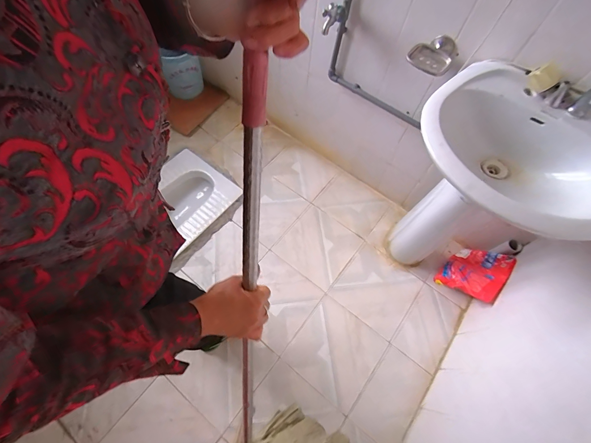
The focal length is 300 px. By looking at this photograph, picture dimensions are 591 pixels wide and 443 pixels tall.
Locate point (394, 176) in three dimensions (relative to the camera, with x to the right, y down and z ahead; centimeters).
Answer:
(44.1, -20.4, 131.9)

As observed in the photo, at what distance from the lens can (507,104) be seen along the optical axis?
74.0 cm

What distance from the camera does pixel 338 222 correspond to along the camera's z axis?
1.366 meters

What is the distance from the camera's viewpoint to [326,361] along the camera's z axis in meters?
1.104

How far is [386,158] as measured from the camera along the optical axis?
124.5cm

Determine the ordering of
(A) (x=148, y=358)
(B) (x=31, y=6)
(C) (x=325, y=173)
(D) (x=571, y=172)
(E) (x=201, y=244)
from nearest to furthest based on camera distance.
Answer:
(B) (x=31, y=6) → (A) (x=148, y=358) → (D) (x=571, y=172) → (E) (x=201, y=244) → (C) (x=325, y=173)

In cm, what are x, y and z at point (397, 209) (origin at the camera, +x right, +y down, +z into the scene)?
(48.1, -5.9, 140.2)

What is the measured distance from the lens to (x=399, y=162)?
1.236 metres

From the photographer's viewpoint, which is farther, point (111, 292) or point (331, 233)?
point (331, 233)

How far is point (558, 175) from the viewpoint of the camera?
27.76 inches

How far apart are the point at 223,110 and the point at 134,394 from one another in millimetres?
1391

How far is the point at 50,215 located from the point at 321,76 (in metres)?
1.189

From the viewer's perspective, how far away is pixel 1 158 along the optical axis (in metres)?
0.151

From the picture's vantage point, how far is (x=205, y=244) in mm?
1298

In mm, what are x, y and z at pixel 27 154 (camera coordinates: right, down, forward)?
(-147, -37, 160)

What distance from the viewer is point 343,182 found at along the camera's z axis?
1.473m

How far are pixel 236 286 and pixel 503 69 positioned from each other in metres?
0.859

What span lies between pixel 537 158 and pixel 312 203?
86.6cm

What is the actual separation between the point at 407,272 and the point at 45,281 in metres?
1.219

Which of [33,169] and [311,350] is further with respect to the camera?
[311,350]

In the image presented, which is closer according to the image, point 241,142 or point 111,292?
point 111,292

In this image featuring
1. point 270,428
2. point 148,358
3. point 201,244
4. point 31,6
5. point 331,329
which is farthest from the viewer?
point 201,244

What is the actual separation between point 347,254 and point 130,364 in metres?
1.064
